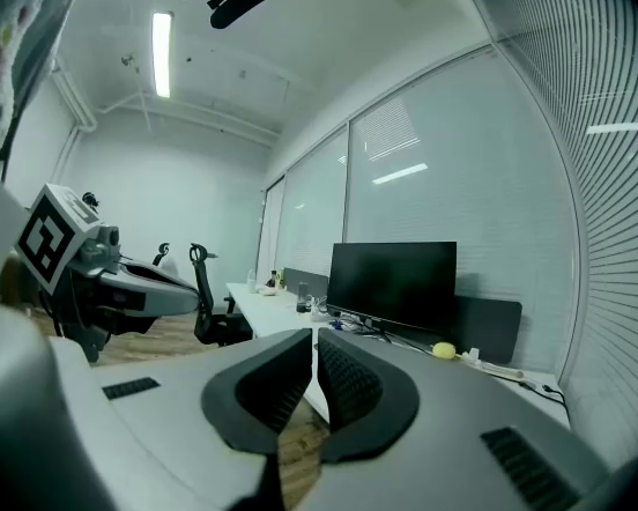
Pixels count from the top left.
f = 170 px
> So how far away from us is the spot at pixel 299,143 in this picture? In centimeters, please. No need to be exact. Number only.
214
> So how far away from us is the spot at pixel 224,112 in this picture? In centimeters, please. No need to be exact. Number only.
242
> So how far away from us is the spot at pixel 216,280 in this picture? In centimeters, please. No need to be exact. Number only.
263
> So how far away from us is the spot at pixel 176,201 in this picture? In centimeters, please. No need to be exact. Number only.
225
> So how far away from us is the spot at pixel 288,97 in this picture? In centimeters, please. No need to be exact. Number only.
226
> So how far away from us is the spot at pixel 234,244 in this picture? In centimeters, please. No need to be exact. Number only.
280
